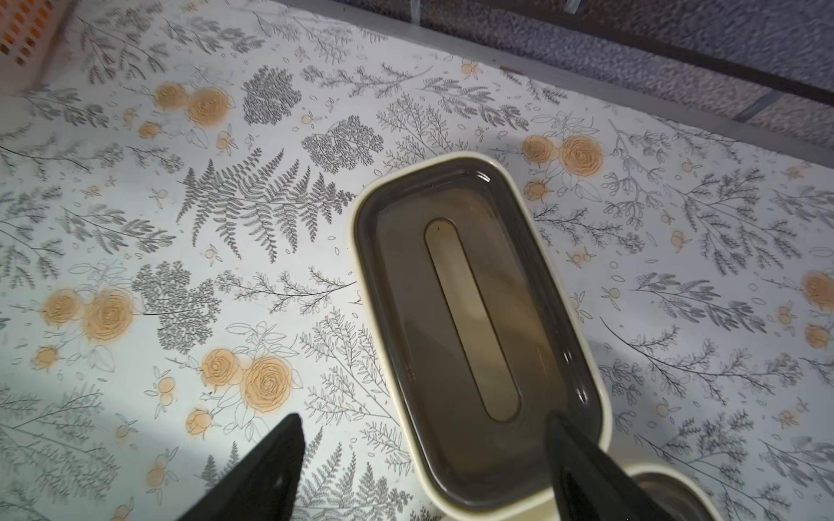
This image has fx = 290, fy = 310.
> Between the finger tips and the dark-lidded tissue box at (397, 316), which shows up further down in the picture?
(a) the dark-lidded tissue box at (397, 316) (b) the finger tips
b
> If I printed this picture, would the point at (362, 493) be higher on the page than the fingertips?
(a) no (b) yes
a
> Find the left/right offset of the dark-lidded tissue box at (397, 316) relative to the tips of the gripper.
1.6 centimetres left
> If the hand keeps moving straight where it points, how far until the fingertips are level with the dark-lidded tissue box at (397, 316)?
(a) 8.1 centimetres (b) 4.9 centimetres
a
